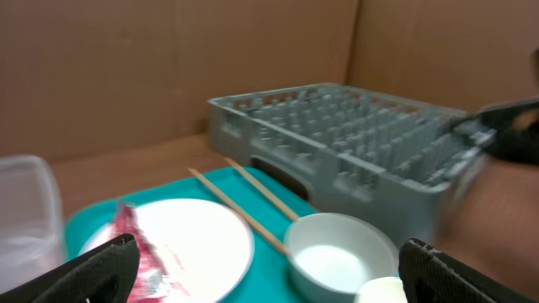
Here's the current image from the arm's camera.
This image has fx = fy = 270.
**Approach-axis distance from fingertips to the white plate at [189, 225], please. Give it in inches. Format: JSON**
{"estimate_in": 8.6}

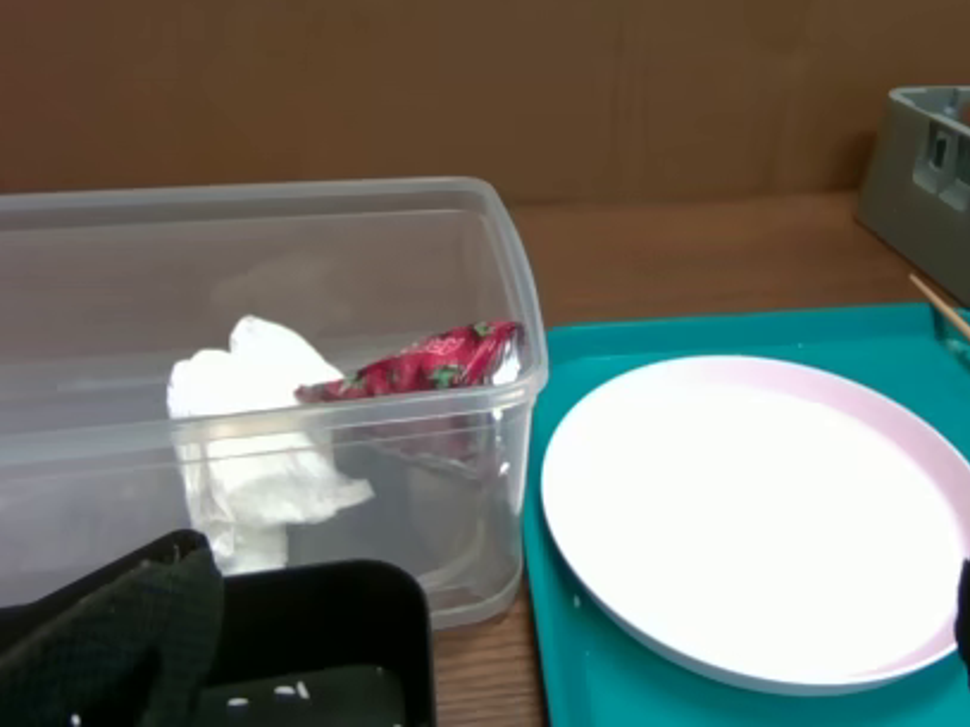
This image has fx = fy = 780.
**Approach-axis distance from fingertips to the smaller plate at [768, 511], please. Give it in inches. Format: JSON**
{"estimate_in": 7.4}

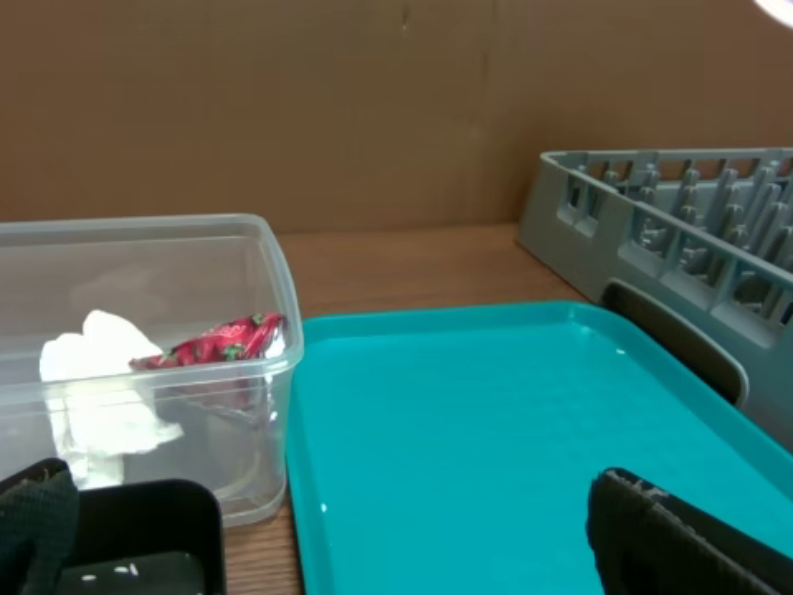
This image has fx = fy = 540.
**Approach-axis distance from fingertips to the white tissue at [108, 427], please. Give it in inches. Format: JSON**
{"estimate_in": 4.7}

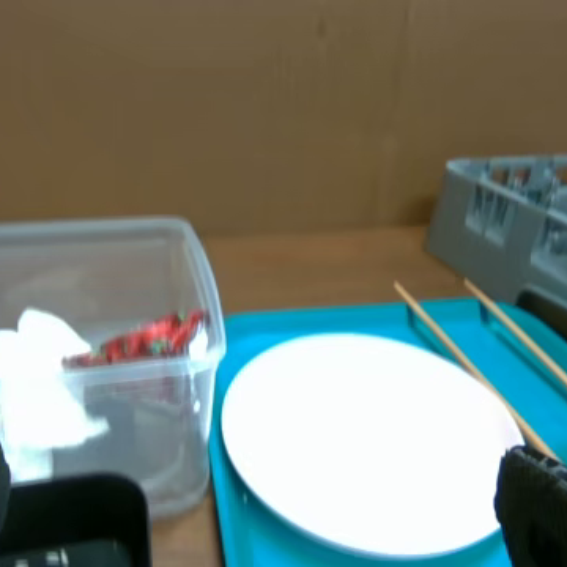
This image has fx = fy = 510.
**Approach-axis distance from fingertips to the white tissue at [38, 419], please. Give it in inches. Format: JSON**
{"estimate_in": 4.6}

